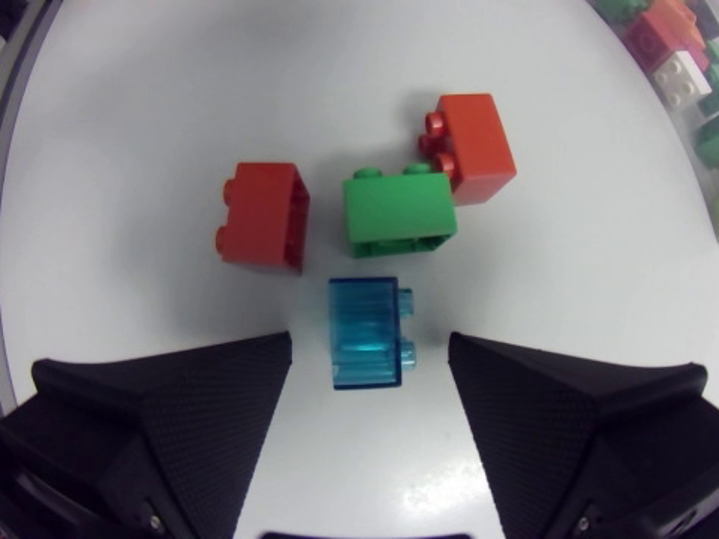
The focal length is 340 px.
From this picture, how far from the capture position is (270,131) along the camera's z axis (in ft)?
0.431

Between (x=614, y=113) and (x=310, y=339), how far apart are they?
7.56 inches

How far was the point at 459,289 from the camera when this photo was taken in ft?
0.406

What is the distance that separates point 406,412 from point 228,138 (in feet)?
0.435

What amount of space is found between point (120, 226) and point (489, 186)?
6.11 inches

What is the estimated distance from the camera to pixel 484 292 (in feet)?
0.405

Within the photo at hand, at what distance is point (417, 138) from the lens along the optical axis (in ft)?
0.428

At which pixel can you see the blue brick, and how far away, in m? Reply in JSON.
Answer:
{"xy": [364, 333], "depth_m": 0.094}

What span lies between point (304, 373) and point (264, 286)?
3.6 centimetres

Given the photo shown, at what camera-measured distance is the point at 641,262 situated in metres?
0.124

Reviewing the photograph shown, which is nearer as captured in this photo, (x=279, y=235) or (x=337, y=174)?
(x=279, y=235)

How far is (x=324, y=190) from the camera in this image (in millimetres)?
128

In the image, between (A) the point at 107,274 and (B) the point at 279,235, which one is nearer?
(B) the point at 279,235

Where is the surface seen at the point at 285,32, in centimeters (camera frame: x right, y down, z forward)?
(-3.9, -11.8, 13.8)

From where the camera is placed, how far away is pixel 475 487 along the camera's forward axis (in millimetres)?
115

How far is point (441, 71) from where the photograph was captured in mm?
134

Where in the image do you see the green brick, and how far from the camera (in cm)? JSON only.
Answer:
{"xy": [399, 214], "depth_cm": 9.5}

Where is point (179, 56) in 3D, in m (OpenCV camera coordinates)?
(-0.099, -0.113, 0.138)
